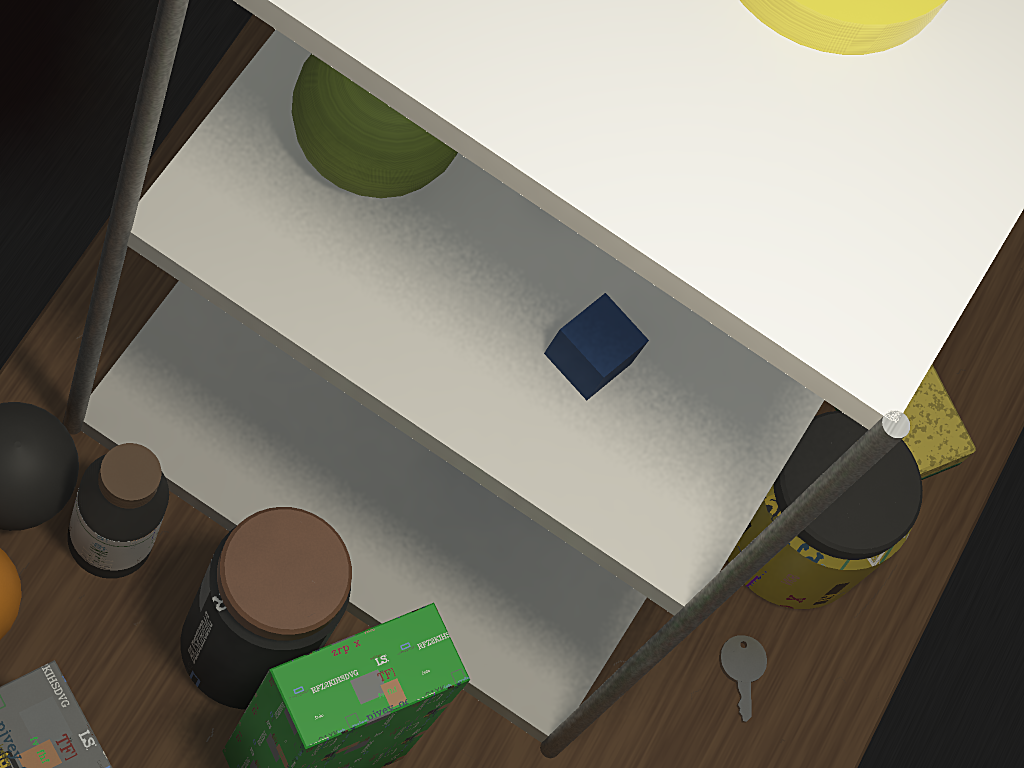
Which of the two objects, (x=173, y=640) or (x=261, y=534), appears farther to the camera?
(x=173, y=640)

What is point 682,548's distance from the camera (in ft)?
3.857

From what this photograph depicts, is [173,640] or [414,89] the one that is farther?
[173,640]

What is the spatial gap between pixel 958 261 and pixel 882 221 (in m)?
0.032

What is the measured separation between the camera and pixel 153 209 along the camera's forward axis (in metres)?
1.174

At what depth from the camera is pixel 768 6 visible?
983 mm

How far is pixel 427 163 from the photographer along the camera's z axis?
1.157 meters

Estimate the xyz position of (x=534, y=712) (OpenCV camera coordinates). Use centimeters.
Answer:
(1.2, 17.5, 139.0)

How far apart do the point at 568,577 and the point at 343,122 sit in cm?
37.1

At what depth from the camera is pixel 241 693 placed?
133.5cm

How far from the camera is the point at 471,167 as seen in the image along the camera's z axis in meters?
1.220

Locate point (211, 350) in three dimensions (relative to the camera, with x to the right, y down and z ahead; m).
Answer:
(-0.164, -0.018, 1.421)

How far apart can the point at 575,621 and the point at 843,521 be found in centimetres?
15.6

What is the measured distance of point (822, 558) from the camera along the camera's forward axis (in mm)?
1388

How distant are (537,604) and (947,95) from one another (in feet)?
1.629

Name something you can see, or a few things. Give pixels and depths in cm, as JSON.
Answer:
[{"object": "jar", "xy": [264, 602], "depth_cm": 124.4}, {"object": "block", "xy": [596, 346], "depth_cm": 116.9}]

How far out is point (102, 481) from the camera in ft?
4.212

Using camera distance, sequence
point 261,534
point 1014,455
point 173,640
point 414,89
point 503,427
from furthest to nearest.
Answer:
point 1014,455 → point 173,640 → point 261,534 → point 503,427 → point 414,89
